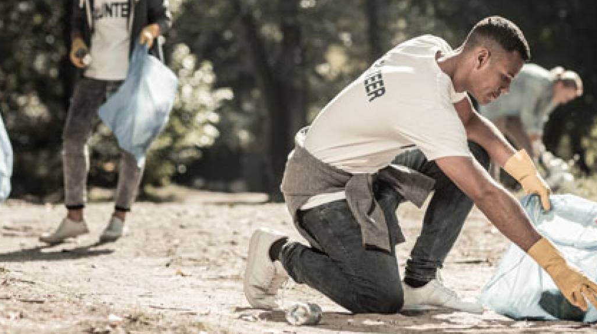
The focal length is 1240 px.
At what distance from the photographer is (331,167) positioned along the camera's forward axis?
17.9 ft

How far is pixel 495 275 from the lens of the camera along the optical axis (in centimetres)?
582

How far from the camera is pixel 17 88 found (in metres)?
19.1

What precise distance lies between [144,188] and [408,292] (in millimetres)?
14817

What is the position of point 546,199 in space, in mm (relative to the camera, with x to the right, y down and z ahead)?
(1135, 148, 5637)

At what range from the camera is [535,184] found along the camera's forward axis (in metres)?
5.65

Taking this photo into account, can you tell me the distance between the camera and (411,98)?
5079 mm

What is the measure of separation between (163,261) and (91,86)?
1.37 m

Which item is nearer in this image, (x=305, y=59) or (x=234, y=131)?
(x=305, y=59)

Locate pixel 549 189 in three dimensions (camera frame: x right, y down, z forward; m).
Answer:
(1.16, 0.10, 5.68)

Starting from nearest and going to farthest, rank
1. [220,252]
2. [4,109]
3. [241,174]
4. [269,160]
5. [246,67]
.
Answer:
[220,252] → [4,109] → [269,160] → [246,67] → [241,174]

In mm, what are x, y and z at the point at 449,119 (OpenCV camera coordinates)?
(615, -195, 5014)

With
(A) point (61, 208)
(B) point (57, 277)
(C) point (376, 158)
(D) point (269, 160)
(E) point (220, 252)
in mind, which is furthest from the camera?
(D) point (269, 160)

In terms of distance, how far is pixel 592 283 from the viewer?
5.02 meters

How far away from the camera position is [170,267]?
294 inches

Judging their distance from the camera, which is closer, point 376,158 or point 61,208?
point 376,158

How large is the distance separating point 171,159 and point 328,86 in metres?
10.6

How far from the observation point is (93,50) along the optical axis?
8278 millimetres

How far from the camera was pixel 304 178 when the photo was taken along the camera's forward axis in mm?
5513

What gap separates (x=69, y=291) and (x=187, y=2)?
59.2 ft

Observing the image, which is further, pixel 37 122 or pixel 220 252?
pixel 37 122

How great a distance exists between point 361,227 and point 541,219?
3.27ft

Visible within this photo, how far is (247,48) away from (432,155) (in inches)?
719
